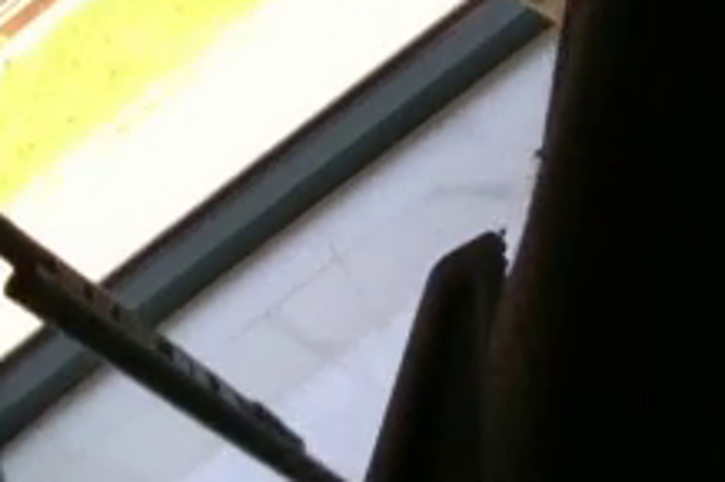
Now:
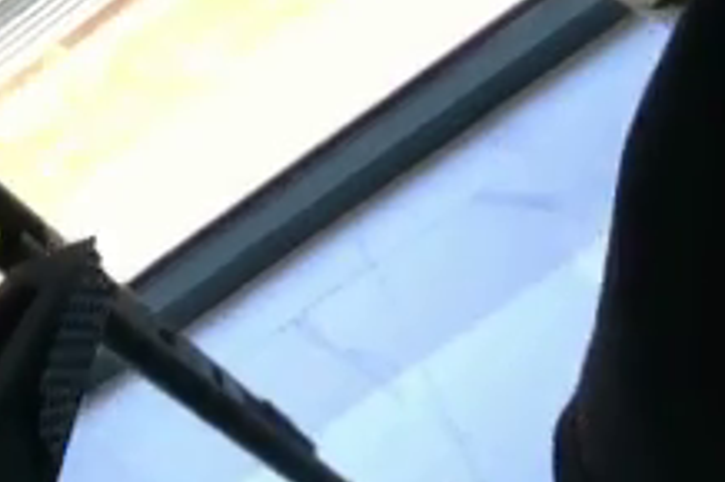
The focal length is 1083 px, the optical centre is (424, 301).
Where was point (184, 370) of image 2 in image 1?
[183, 380]
